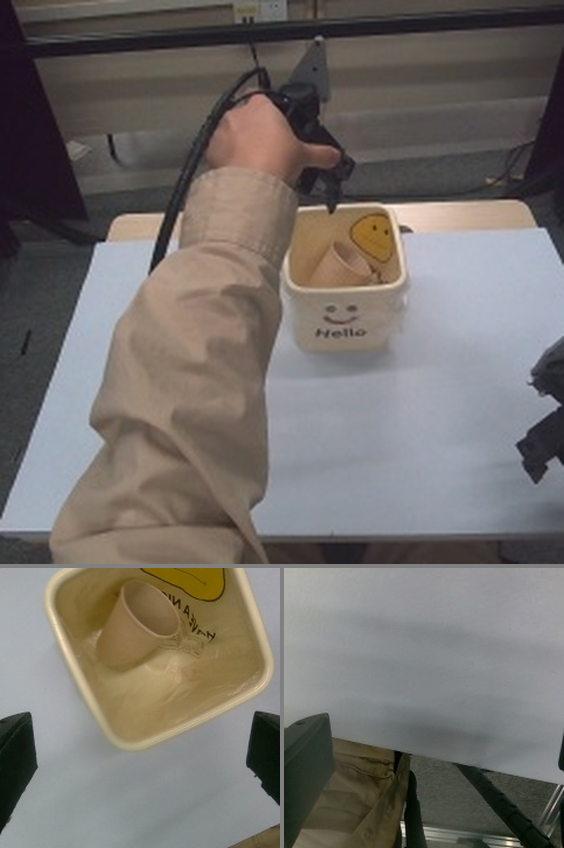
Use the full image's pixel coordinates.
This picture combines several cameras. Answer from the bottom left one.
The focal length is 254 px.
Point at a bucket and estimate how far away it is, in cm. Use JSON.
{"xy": [126, 735], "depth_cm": 22.1}
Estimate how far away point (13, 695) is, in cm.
33.6
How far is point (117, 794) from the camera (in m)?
0.36
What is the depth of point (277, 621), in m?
0.35
